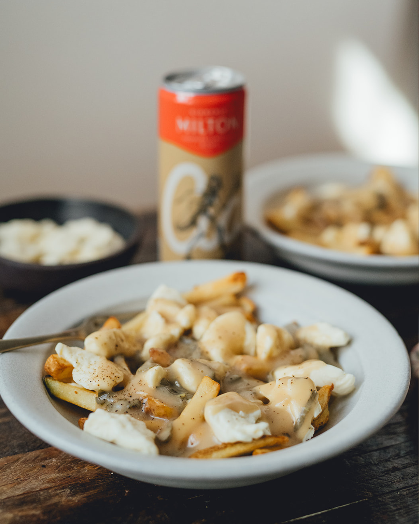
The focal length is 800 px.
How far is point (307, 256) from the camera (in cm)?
58.0
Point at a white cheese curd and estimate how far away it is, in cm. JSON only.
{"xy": [320, 375], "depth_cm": 42.5}
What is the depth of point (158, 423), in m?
0.396
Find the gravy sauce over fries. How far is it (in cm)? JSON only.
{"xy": [201, 375], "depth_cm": 42.1}
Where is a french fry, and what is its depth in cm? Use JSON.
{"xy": [239, 447], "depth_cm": 37.0}
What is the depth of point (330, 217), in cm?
65.3
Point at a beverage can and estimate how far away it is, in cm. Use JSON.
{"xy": [200, 163], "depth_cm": 55.4}
